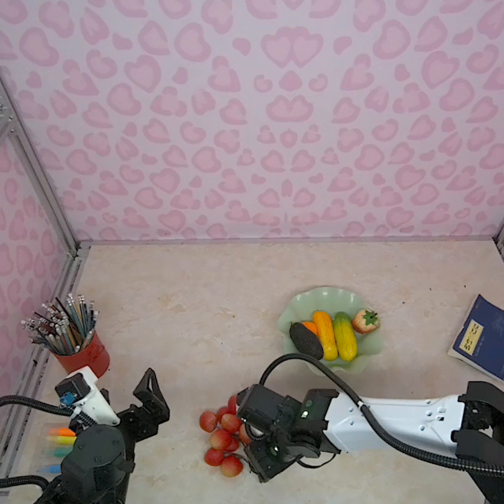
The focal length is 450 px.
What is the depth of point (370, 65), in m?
0.920
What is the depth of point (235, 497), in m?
0.821
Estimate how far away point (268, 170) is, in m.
1.101
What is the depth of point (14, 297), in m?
1.019
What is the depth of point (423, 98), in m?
0.969
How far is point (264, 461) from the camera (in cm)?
74.0
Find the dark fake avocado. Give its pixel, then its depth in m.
(300, 335), 0.965 m
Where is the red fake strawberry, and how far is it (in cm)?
(366, 320), 96.4 cm
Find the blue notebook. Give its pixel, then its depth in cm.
(491, 336), 102.5 cm
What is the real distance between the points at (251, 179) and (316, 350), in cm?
45.9
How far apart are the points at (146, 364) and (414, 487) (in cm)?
59.7
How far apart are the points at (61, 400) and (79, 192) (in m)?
0.707
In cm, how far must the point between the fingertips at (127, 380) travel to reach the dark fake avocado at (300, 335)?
38.3
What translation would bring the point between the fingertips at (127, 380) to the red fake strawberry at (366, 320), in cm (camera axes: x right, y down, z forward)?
44.0, -7.7, 23.3
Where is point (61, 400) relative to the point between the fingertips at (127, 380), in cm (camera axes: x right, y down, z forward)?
-4.1, -0.8, -14.9
